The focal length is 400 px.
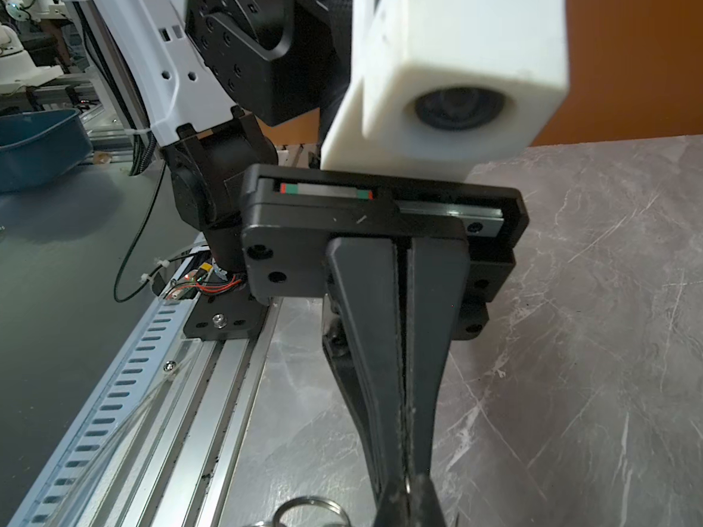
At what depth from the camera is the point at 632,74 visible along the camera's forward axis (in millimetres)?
562

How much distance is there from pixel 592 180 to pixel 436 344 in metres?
0.50

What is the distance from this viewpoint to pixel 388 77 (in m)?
0.07

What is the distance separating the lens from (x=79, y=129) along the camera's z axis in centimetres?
72.2

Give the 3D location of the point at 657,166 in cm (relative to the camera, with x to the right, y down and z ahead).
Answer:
(42.7, -12.8, 50.3)

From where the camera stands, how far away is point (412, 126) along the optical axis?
0.09m

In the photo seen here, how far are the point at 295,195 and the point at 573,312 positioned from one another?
1.014 feet

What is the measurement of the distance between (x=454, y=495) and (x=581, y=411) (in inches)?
4.36

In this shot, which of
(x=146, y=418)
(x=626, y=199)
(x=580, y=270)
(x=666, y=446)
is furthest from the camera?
(x=626, y=199)

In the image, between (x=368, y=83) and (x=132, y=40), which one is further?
(x=132, y=40)

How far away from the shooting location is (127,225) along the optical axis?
571mm

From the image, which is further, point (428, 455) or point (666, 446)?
point (666, 446)

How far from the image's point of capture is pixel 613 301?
1.117 feet

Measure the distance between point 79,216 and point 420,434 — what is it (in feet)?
2.08

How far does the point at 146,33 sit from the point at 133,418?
26.9 centimetres

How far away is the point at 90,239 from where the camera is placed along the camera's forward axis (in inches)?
21.84

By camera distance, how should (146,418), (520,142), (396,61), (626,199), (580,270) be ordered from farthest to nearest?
(626,199) → (580,270) → (146,418) → (520,142) → (396,61)

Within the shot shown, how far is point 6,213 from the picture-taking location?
25.08 inches

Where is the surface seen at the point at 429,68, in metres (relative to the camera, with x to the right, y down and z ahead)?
(0.014, -0.031, 0.067)

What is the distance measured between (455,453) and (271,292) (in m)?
0.19

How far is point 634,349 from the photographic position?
0.30 meters

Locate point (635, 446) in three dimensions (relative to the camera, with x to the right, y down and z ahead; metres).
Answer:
(0.192, 0.116, 0.246)

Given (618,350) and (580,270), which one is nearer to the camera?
(618,350)
